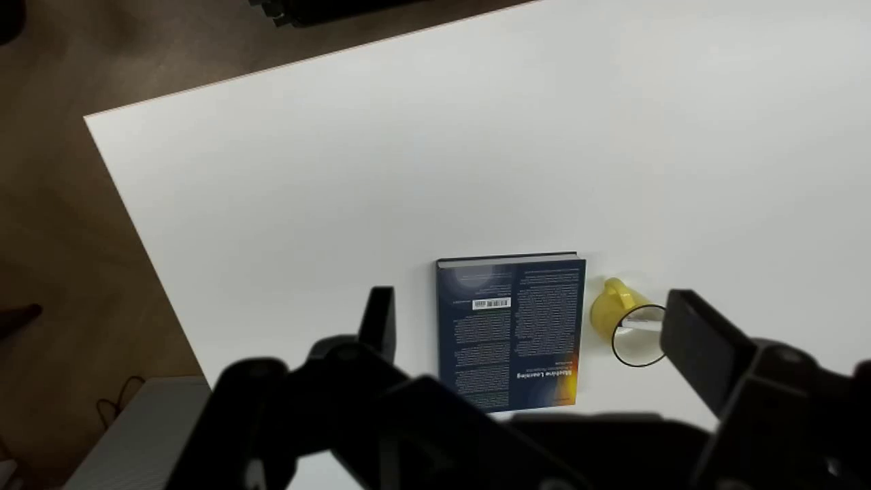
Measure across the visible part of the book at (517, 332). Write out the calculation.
True size ≈ 21.1 cm
Edges: (436, 335), (581, 330)
Apparent size = sqrt((581 - 436)^2 + (335 - 330)^2) = 145 px
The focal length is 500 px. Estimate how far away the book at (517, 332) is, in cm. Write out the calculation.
Distance from the camera = focal length * true size / apparent size = 500 * 21.1 / 145 = 72.8 cm
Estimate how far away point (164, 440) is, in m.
1.226
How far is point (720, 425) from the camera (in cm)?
8.7
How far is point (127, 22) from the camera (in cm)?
122.7
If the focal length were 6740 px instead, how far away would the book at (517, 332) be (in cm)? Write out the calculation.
Distance from the camera = focal length * true size / apparent size = 6740 * 21.1 / 145 = 980.8 cm
